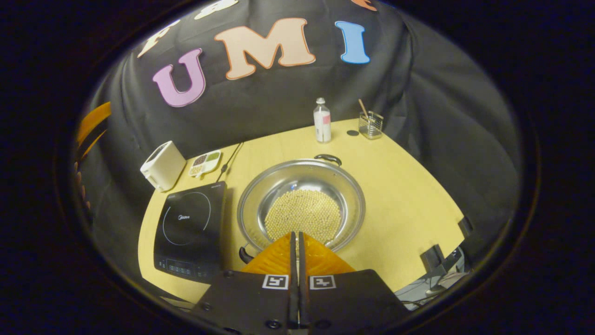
From where this photo was taken, how far away is the spot at (x=244, y=149) in m?
0.631 m
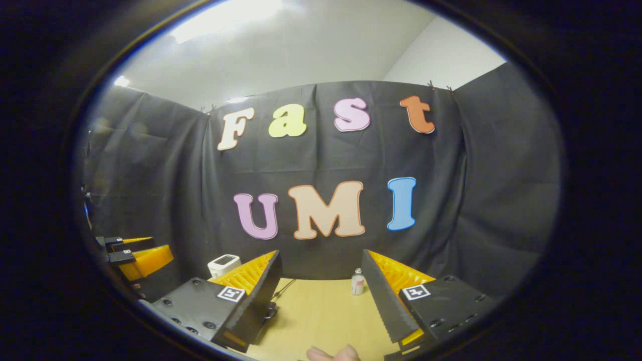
From where this photo was taken, how far away is the spot at (x=442, y=270) in m?
0.679 m
